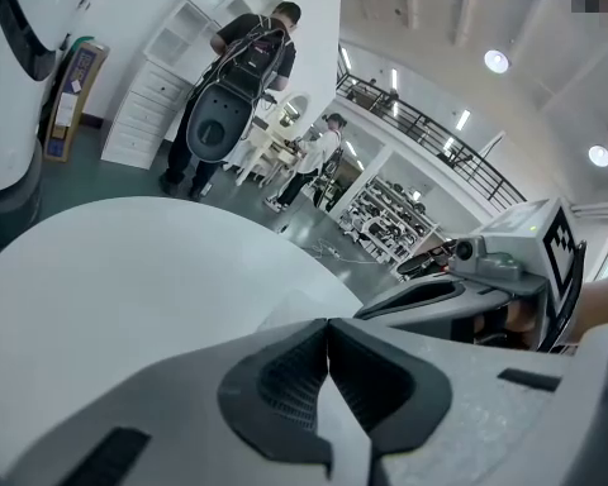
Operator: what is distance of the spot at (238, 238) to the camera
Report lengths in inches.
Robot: 12.1 inches
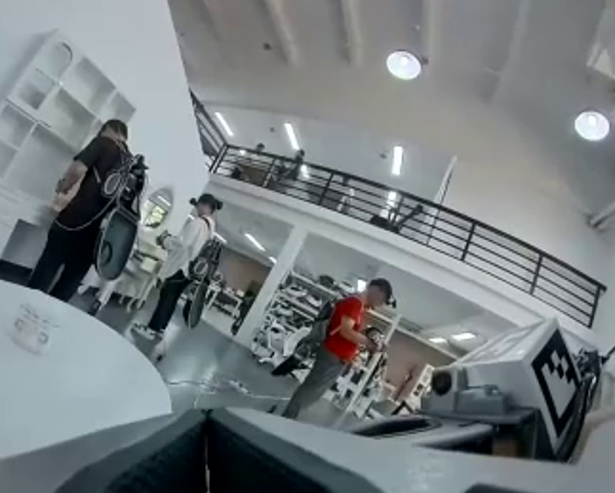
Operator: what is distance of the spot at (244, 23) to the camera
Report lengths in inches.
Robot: 227.6 inches
